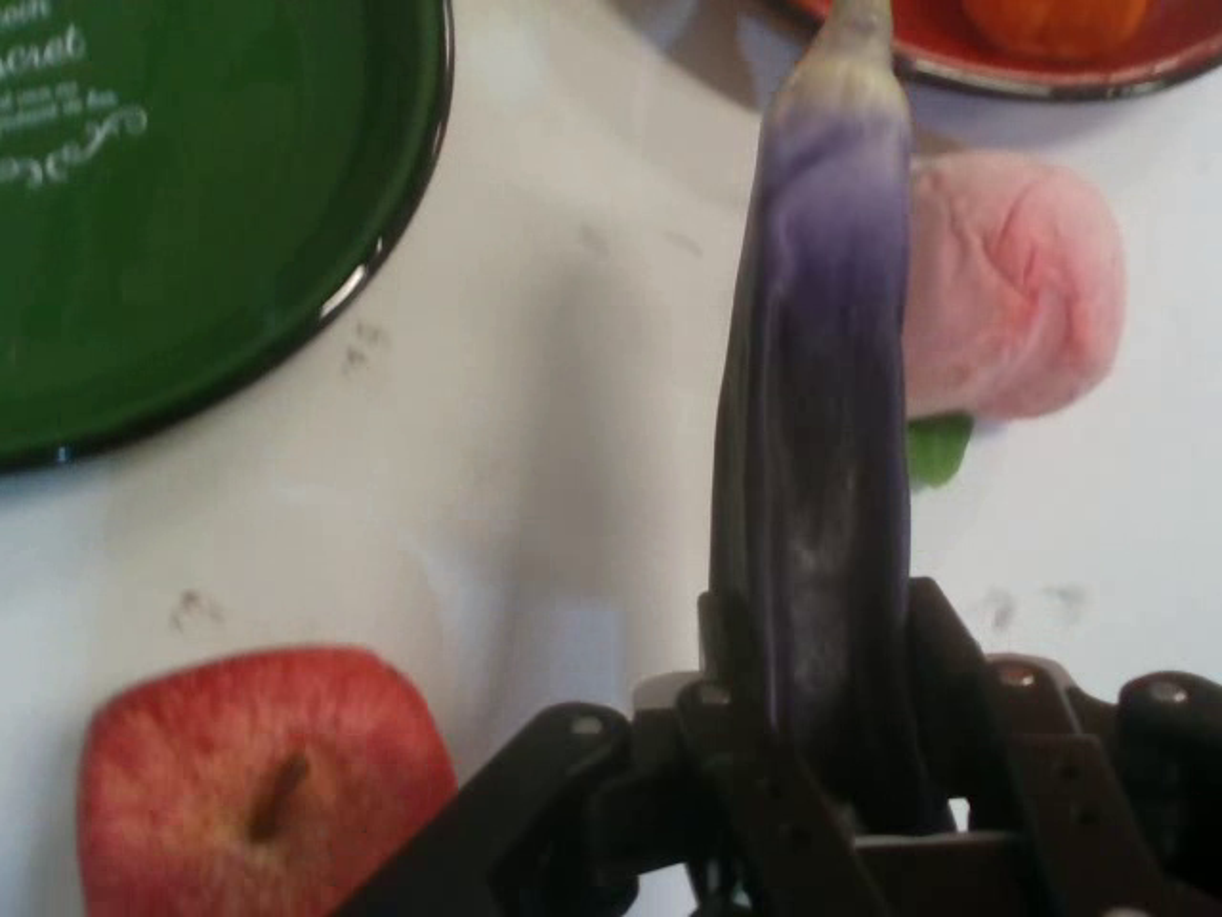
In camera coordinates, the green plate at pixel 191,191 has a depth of 29 centimeters.
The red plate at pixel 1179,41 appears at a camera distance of 34 centimeters.
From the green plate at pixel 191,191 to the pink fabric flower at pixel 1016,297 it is 20 centimeters.
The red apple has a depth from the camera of 20 centimeters.
